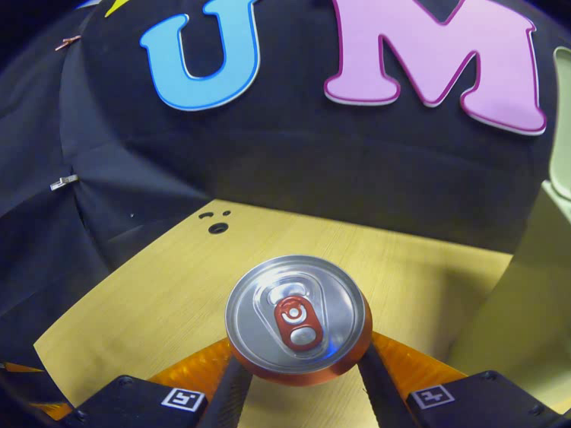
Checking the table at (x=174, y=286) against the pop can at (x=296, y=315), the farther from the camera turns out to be the table.
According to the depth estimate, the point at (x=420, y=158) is thirty-six centimetres from the camera.
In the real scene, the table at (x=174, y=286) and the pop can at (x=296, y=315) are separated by forty-six centimetres, point to point.
